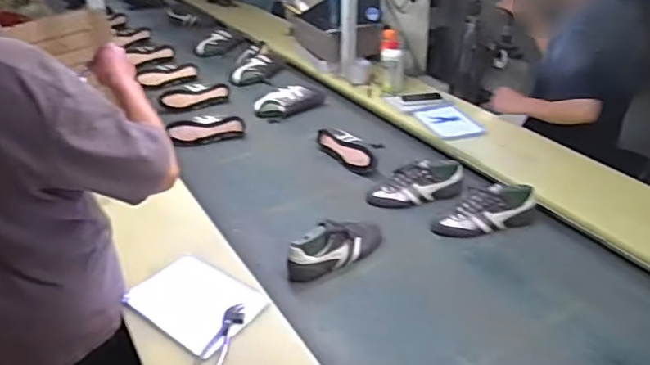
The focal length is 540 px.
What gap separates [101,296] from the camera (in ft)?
3.58

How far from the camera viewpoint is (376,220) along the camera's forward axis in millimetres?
1508

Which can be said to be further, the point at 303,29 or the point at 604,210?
the point at 303,29

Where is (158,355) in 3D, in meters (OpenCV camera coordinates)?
(-0.318, 0.331, 1.034)

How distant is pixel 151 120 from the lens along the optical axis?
1015 mm

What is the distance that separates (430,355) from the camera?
1.07m

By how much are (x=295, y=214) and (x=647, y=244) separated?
3.025 ft

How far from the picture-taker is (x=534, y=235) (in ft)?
4.65

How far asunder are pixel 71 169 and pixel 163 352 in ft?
1.36

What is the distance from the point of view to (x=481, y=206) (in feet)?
4.69

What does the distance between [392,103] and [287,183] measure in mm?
603

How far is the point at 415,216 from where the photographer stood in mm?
1520

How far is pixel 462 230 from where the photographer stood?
1.43 m

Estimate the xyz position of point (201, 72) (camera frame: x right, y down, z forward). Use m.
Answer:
(-0.586, -0.523, 2.574)

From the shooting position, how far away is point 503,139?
5.792 feet

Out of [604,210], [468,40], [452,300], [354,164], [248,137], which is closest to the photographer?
[452,300]

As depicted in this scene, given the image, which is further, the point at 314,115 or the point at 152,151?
the point at 314,115

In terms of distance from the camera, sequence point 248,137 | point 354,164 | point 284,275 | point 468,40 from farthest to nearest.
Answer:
point 468,40, point 248,137, point 354,164, point 284,275

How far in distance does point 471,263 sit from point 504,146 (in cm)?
58.0

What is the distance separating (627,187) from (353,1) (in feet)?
4.21

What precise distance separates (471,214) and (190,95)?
51.50 inches

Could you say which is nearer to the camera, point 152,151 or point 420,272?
point 152,151

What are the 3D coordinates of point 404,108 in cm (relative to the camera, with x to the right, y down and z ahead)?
(30.3, -28.2, 205.8)
